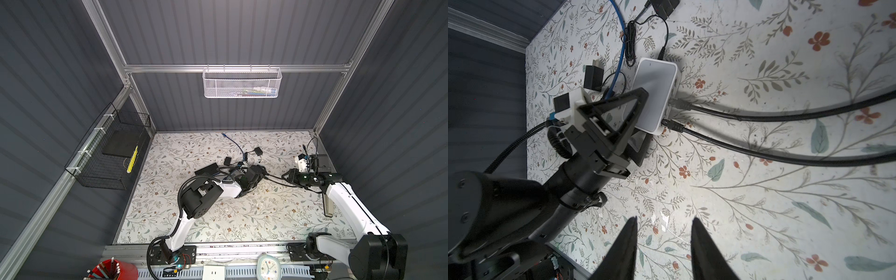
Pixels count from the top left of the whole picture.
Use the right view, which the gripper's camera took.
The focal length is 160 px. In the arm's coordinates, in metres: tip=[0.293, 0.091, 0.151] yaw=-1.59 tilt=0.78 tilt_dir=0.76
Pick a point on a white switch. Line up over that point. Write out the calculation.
White switch: pixel (653, 97)
Going straight down, the gripper lands at: (721, 182)
Gap right in the image ≈ -0.095 m
Gap up in the image ≈ 0.117 m
Image right, in the arm's axes = (cos(yaw), sin(yaw)) = (cos(-1.59), sin(-1.59)) = (-0.019, -1.000)
Image up, in the arm's axes = (-sin(yaw), cos(yaw)) = (1.000, -0.019)
Move = gap right × image right + gap up × image up = -0.095 × (-0.019, -1.000) + 0.117 × (1.000, -0.019) = (0.119, 0.093) m
Target = tip + move = (0.293, 0.091) + (0.119, 0.093) = (0.412, 0.184) m
Length of the move = √(0.119² + 0.093²) = 0.151 m
Already lined up (within 0.02 m)? 0.151 ≥ 0.02, so no
